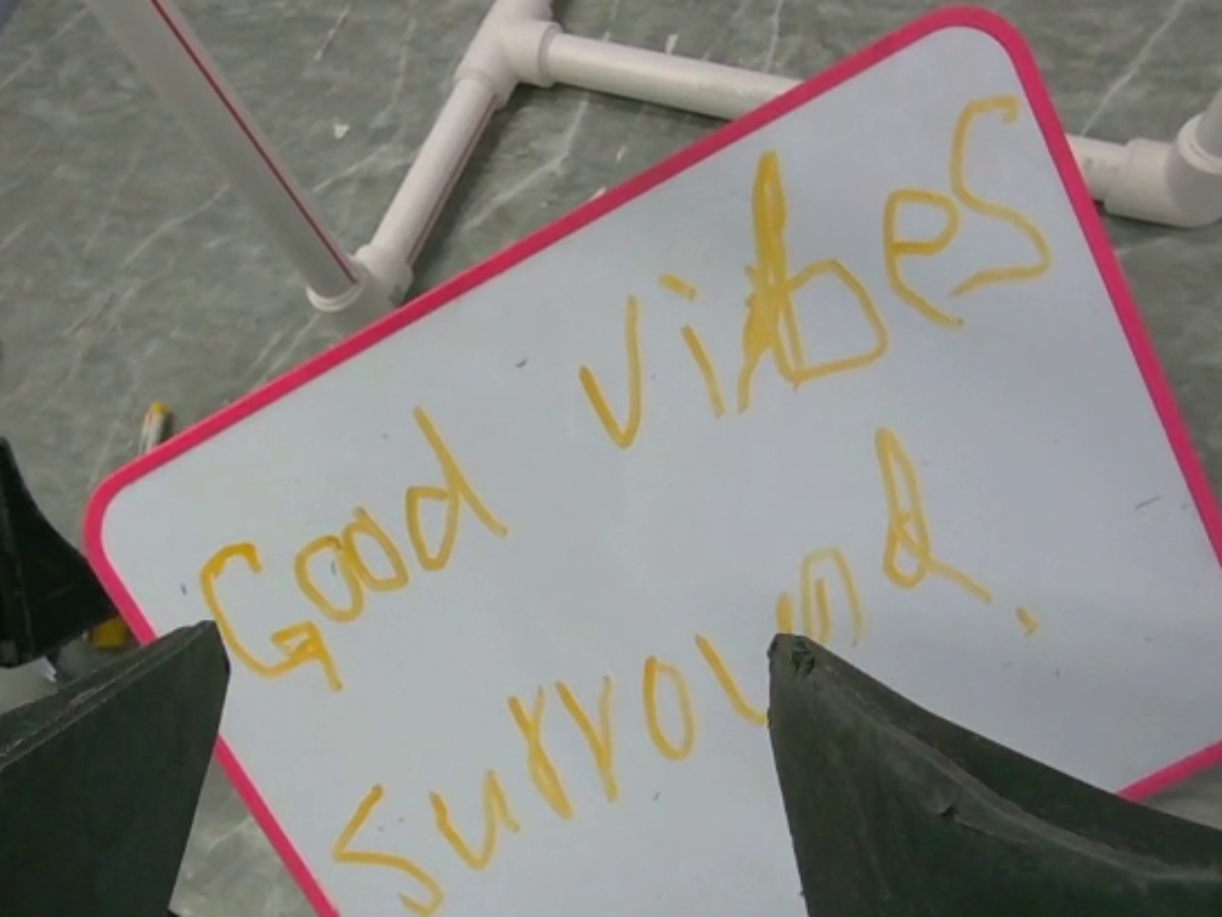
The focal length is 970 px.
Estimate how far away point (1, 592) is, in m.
0.410
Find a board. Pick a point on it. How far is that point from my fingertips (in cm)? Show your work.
Where the fingertips would meet: pixel (488, 653), depth ≈ 14.9 cm
Board: pixel (774, 411), depth ≈ 32.3 cm
Ahead = object depth - fingertip depth = 32.3 - 14.9 = 17.4 cm
Right of the fingertips ≈ 8.9 cm
Down from the fingertips ≈ -5.9 cm
Straight-line distance = √(ahead² + right² + down²) = √(17.4² + 8.9² + (-5.9)²) = 20.4 cm
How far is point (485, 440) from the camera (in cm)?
32.5
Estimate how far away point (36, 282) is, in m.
0.617
